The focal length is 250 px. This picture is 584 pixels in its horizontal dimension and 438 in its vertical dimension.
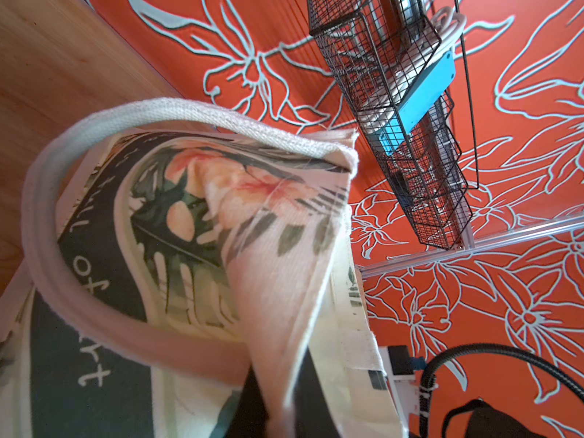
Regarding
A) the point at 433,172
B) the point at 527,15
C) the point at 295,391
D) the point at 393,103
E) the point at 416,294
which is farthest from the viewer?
the point at 416,294

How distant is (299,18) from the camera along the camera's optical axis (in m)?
0.383

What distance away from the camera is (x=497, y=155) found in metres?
0.611

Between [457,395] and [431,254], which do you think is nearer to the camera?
[457,395]

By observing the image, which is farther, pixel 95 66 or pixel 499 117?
pixel 499 117

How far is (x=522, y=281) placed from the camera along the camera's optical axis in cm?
81.8

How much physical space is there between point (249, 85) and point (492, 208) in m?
0.784

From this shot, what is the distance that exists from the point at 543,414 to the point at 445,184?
604mm

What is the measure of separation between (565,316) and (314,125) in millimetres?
857

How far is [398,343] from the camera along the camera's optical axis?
93.4 centimetres

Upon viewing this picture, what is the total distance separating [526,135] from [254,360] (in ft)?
2.469

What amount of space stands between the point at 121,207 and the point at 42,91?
0.254 metres

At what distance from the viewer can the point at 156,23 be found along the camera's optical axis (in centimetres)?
37.9

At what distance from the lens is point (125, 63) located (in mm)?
364

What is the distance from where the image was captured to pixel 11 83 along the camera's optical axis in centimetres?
23.5

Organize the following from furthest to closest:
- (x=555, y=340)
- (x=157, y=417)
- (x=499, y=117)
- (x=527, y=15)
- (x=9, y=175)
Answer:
(x=555, y=340) → (x=499, y=117) → (x=527, y=15) → (x=9, y=175) → (x=157, y=417)

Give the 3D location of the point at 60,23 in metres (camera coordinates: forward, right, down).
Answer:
(0.296, -0.304, -0.239)

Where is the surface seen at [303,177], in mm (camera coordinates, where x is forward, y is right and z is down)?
(134, 6, -21)

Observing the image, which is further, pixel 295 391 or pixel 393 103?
pixel 393 103

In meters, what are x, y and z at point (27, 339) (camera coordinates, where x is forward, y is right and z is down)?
(0.123, -0.140, 0.059)

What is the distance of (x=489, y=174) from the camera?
0.661m

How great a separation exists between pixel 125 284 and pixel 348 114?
0.507 m

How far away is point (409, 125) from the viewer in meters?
0.399
